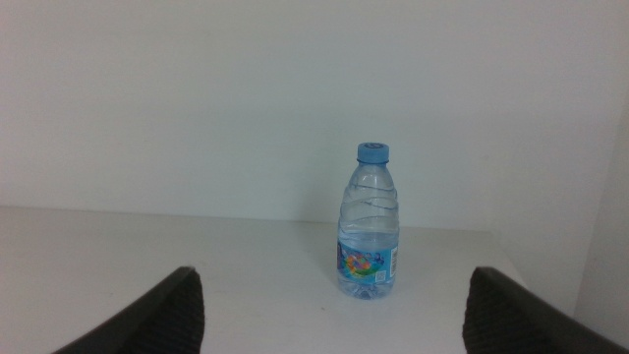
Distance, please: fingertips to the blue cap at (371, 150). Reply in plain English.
approx 32.9 centimetres
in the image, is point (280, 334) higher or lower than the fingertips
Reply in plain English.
Point (280, 334) is lower in the image.
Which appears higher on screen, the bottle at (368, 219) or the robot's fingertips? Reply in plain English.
The bottle at (368, 219) is higher in the 2D image.
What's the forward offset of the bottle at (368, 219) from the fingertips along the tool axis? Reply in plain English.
31.4 centimetres in the pointing direction.
